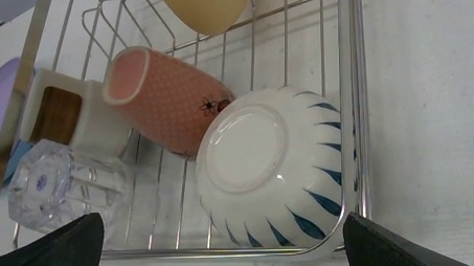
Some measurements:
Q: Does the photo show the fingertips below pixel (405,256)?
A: no
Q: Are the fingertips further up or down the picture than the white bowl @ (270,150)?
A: down
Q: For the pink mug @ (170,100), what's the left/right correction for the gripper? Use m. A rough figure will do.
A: left by 0.03
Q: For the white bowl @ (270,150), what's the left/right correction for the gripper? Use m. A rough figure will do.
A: right by 0.03
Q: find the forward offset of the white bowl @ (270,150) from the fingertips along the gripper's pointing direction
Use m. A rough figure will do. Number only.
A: 0.07
